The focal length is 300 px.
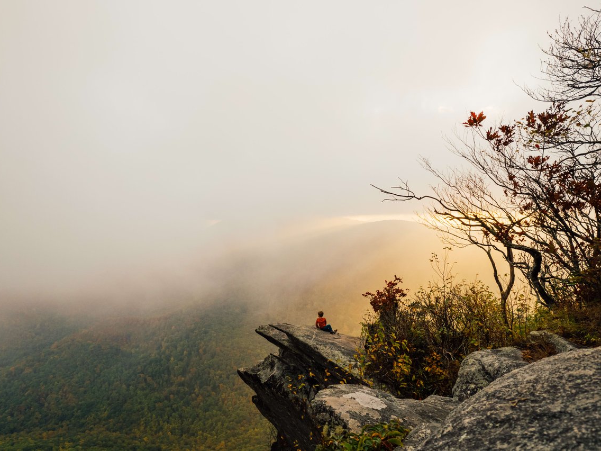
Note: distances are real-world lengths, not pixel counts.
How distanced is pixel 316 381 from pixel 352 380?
3.72 meters

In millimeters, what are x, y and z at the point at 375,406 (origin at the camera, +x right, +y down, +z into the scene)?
(1567, 3725, 6097)

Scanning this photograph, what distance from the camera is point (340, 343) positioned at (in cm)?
1493

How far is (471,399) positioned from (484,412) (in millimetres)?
587

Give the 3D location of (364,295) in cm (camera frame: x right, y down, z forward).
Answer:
(297, 321, 1354)

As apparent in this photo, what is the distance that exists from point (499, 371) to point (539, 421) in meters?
4.89

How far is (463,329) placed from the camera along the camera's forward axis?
34.1ft

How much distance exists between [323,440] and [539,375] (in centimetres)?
360

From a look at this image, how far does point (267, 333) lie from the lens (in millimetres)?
17476

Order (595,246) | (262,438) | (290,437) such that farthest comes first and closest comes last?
1. (262,438)
2. (290,437)
3. (595,246)

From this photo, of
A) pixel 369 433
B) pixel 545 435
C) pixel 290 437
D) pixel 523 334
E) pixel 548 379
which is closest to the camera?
pixel 545 435

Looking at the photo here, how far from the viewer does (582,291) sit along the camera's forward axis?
22.2 ft

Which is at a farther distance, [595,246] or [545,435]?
[595,246]

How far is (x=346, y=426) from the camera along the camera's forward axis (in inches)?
209

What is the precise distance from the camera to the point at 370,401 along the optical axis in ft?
20.6

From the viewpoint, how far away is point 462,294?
10.7 m

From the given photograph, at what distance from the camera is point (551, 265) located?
8552mm

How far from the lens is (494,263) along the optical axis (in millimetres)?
12404

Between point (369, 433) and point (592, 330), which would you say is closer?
point (369, 433)

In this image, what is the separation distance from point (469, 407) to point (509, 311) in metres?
8.59

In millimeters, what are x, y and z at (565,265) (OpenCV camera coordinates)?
(6319, 967, 6817)

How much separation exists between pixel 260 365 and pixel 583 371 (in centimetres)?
1924

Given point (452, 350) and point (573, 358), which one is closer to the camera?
point (573, 358)
